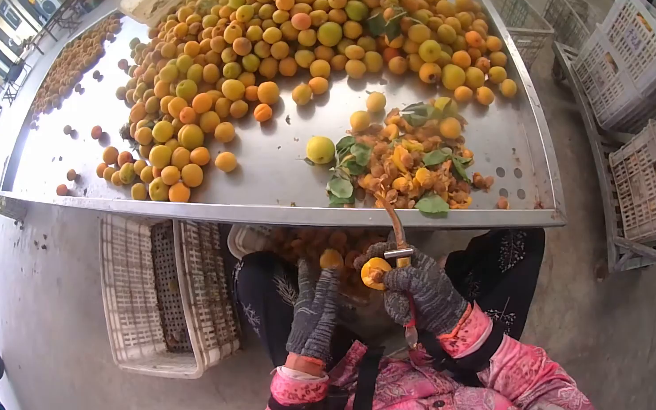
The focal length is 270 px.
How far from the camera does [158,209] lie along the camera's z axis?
418 millimetres

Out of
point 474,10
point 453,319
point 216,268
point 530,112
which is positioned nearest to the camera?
point 453,319

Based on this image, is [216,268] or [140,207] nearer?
[140,207]

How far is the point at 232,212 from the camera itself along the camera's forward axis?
0.391 meters

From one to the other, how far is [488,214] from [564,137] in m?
0.802

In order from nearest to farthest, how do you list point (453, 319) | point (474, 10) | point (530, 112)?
point (453, 319)
point (530, 112)
point (474, 10)

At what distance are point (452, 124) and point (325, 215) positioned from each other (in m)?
0.261

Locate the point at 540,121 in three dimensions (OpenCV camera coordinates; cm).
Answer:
(39.0, -14.8, 36.8)

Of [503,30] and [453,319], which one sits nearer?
[453,319]

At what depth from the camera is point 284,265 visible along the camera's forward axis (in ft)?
1.476

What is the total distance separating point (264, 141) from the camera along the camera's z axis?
484 mm

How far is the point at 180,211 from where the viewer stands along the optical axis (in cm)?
41.9

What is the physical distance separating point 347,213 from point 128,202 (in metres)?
0.412

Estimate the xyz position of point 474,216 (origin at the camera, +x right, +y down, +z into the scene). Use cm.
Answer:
(21.2, 1.8, 35.5)

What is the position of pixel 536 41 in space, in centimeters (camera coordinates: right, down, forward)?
(81.3, -61.9, 67.5)

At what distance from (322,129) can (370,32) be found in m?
0.233

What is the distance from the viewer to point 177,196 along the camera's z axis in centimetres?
43.9

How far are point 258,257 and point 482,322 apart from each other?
0.352 meters

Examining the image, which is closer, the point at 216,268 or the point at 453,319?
the point at 453,319

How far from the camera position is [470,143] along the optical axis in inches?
17.31

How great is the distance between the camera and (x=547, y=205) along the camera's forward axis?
1.178 feet

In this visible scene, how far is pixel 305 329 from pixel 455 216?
253 mm

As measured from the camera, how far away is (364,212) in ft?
1.197
